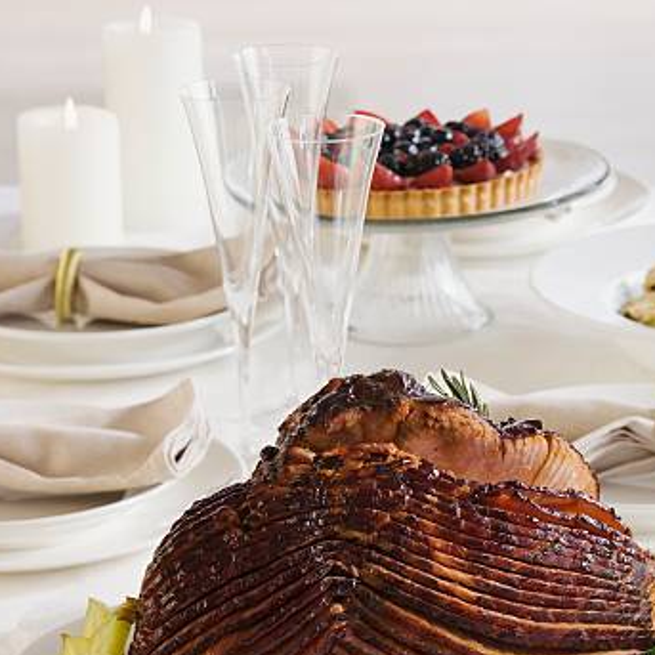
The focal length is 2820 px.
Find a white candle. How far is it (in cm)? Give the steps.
Pixel: (157, 123)
Edge pixels: (146, 8), (169, 233)
Size in the image = sqrt((169 - 146)**2 + (233 - 8)**2) = 226 px
Actual size ~ 19.2 cm
Distance from the camera = focal length * actual size / size in the image = 2820 * 19.2 / 226 = 239.6 cm
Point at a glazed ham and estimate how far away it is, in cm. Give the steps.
Pixel: (390, 579)
Edge pixels: (138, 621), (646, 552)
Size in the image = sqrt((646 - 138)**2 + (621 - 552)**2) = 513 px
Actual size ~ 25.8 cm
Distance from the camera = focal length * actual size / size in the image = 2820 * 25.8 / 513 = 141.8 cm
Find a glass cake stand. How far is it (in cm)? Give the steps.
Pixel: (432, 268)
Edge pixels: (350, 331), (598, 153)
Size in the image = sqrt((598 - 350)**2 + (331 - 153)**2) = 305 px
Actual size ~ 22.6 cm
Distance from the camera = focal length * actual size / size in the image = 2820 * 22.6 / 305 = 209.0 cm
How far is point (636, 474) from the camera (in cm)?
173.6
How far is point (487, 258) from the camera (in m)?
2.266
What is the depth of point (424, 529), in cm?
141.6
